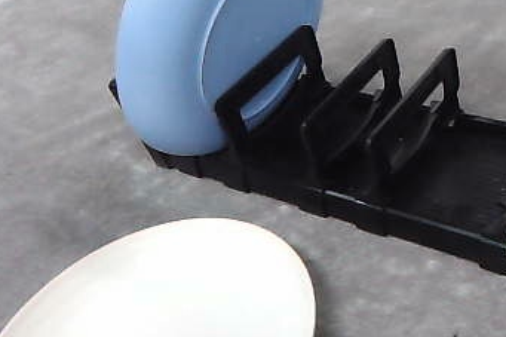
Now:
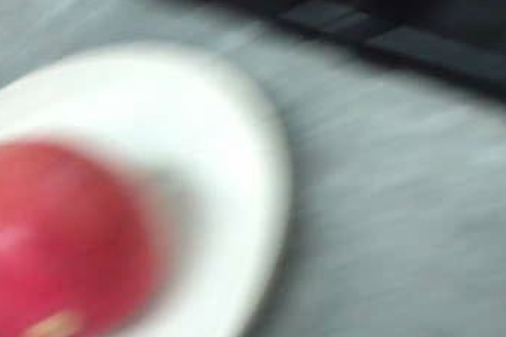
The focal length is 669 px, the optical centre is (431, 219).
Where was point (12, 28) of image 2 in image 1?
[103, 204]
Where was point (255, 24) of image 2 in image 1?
[287, 206]
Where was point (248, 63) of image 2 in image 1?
[286, 229]
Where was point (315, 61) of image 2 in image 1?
[335, 228]
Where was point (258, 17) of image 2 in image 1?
[296, 197]
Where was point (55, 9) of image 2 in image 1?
[138, 191]
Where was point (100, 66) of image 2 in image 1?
[180, 229]
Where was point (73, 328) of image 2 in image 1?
out of view
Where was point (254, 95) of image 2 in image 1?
[290, 251]
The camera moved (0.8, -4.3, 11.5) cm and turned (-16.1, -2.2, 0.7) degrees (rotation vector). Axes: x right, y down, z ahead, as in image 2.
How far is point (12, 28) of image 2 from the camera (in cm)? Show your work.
Match in image 1: (103, 204)
Lens distortion: small
Without the rotation = (103, 204) rotated by (16.1, 2.2, -0.7) degrees = (119, 16)
Disparity in x = 119 − 12 = 107 px
Pixels from centre = 119 − 431 = -312 px
Depth = (focal length × move right − pixels from centre × move ahead) ÷ disparity = (669 × 0.8 − (-312) × 11.5) ÷ 107 = (535.2 − (-3588)) ÷ 107 = 4123.2 ÷ 107 = 38.5 cm
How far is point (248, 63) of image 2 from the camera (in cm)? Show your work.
Match in image 1: (286, 229)
Lens distortion: small
Without the rotation = (286, 229) rotated by (16.1, 2.2, -0.7) degrees = (307, 39)
Disparity in x = 307 − 248 = 59 px
Pixels from centre = 307 − 431 = -124 px
Depth = (focal length × move right − pixels from centre × move ahead) ÷ disparity = (669 × 0.8 − (-124) × 11.5) ÷ 59 = (535.2 − (-1426)) ÷ 59 = 1961.2 ÷ 59 = 33.2 cm
